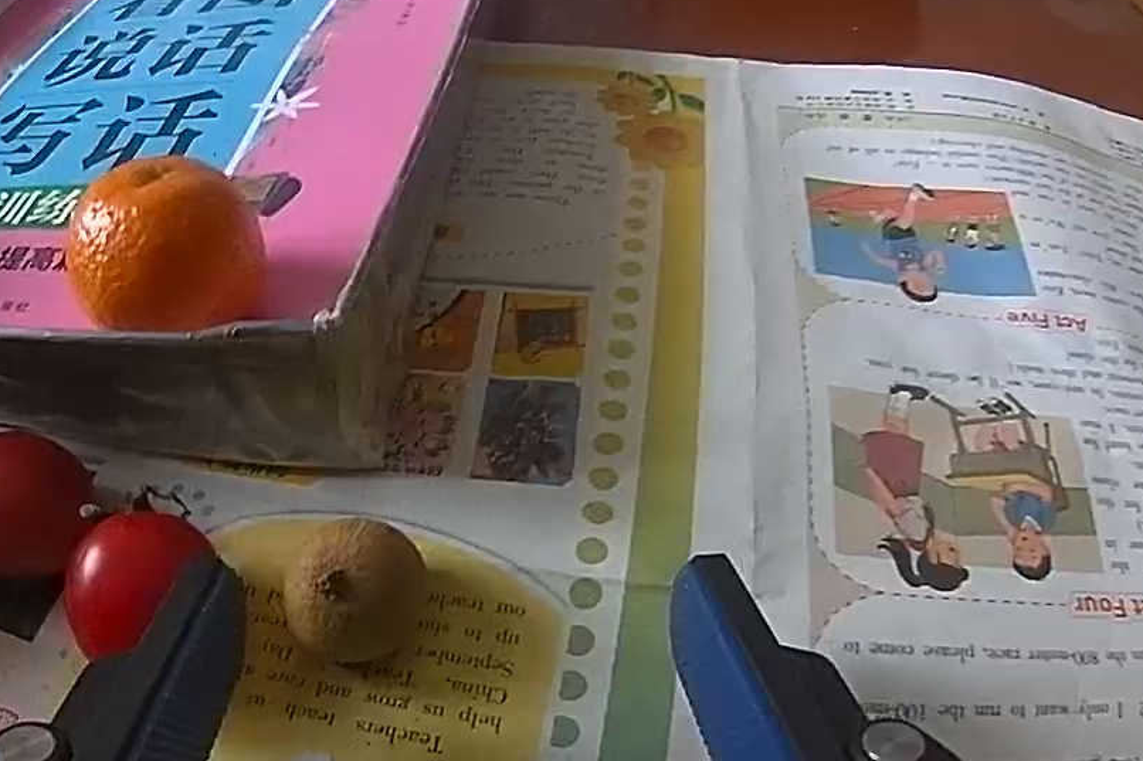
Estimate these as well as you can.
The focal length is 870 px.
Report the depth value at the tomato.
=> approx. 12.7 centimeters
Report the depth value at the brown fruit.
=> approx. 13.0 centimeters
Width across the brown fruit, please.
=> approx. 2.2 centimeters
